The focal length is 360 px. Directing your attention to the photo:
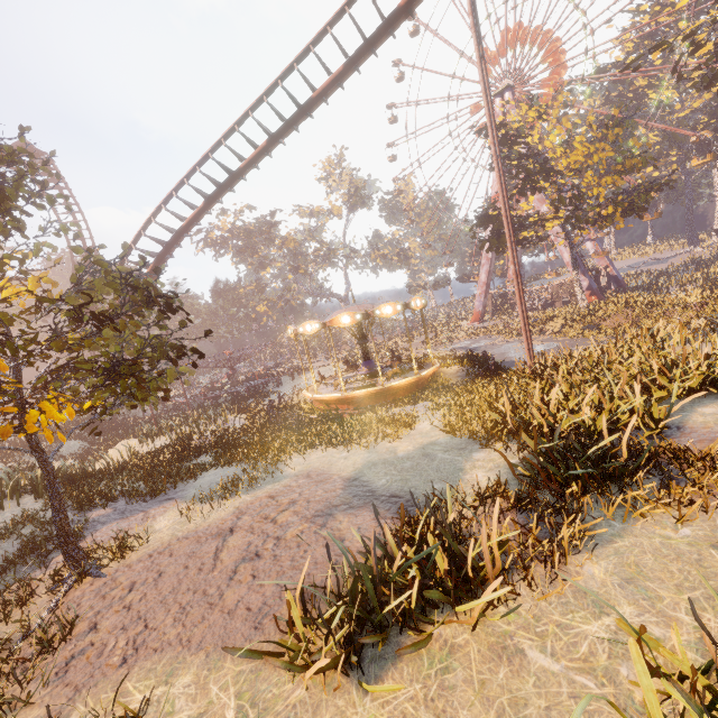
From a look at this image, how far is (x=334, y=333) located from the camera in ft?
212

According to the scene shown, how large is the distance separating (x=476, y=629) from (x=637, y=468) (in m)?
4.05

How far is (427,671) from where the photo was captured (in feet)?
12.0

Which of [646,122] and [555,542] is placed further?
[646,122]

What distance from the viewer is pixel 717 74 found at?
969 inches

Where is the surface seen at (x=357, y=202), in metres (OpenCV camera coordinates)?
(-0.32, -29.78, 68.31)

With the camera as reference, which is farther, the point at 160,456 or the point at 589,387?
the point at 160,456

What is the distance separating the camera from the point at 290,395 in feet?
92.3

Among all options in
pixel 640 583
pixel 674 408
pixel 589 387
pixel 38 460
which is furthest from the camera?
pixel 589 387

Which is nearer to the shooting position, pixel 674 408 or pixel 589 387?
pixel 674 408

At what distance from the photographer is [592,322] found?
28.1 metres

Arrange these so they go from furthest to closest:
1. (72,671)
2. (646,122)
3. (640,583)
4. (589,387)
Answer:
(646,122) > (589,387) > (72,671) > (640,583)

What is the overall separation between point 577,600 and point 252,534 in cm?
541

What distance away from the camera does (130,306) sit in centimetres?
665

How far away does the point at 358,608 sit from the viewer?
4.04 m

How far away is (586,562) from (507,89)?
53.3 metres

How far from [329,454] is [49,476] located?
604cm

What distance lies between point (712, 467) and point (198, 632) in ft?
26.2

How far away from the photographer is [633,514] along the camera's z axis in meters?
5.21

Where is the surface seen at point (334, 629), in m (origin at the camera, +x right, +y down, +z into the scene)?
(-0.27, 3.04, 4.03)

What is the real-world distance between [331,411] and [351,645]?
14.3m

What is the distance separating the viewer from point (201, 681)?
4.11 metres

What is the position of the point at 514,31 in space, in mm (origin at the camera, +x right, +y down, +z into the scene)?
(18002, -37889, 41594)
